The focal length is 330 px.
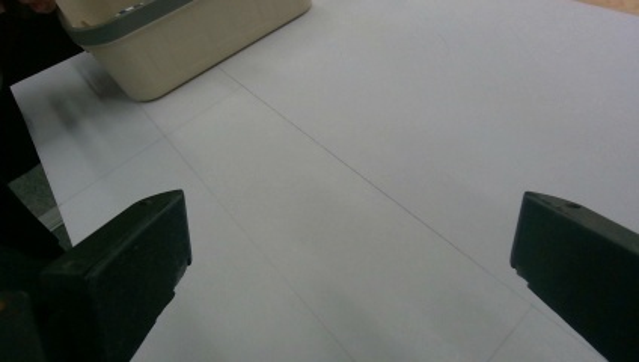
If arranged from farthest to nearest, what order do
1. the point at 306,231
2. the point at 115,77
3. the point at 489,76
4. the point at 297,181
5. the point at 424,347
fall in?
the point at 115,77 > the point at 489,76 > the point at 297,181 > the point at 306,231 > the point at 424,347

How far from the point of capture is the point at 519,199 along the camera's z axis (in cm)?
21.8

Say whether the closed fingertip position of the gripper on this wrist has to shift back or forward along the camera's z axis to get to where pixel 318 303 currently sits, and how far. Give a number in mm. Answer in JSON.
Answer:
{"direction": "forward", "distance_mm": 87}

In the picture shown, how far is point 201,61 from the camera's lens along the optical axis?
34.8cm

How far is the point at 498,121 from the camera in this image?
0.849 ft

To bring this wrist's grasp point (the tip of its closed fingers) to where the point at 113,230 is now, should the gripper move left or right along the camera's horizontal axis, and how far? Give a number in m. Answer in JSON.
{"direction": "left", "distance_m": 0.053}

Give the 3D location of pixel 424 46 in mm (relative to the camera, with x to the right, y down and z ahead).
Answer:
(107, -136, 330)

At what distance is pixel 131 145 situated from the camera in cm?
31.3

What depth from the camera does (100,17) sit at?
16.24 inches

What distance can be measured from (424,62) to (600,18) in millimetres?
172

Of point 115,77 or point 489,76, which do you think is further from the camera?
point 115,77

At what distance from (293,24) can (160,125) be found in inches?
7.71

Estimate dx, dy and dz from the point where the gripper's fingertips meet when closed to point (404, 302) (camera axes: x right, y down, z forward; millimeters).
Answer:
(41, 65, 79)

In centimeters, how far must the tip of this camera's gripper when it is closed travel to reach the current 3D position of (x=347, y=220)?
11.9

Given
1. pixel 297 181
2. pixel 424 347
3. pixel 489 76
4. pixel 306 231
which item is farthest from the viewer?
pixel 489 76

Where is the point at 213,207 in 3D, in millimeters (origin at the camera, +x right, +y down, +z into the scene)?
(-82, 21, 255)

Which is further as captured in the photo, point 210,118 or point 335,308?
point 210,118

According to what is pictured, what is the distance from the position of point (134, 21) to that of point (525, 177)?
33.6cm

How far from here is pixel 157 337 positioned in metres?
0.203

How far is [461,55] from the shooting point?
31.3 centimetres

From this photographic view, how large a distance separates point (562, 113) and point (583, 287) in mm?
238

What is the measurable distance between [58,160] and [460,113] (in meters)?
0.377

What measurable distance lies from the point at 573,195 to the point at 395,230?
11.8 cm

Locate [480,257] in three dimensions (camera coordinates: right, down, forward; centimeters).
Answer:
(9.9, 4.7, 20.0)

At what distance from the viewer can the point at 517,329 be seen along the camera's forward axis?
0.572 ft

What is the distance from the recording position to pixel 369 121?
28.1 centimetres
